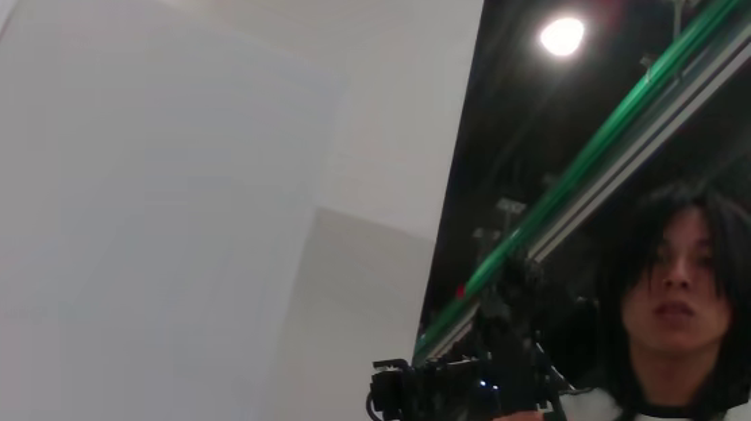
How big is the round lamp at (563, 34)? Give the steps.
Actual size ≈ 18.8 cm
Endpoints: (551, 22), (579, 50)
Apparent size = √((579 - 551)² + (50 - 22)²) = 40 px
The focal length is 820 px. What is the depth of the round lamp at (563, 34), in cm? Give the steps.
Distance from the camera = focal length · actual size / apparent size = 820 · 18.8 / 40 = 385.4 cm
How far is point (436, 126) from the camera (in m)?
2.481
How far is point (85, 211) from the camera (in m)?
0.861
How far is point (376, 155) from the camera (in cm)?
237.9
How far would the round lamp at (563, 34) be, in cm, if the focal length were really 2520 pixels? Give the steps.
Distance from the camera = focal length · actual size / apparent size = 2520 · 18.8 / 40 = 1184.4 cm
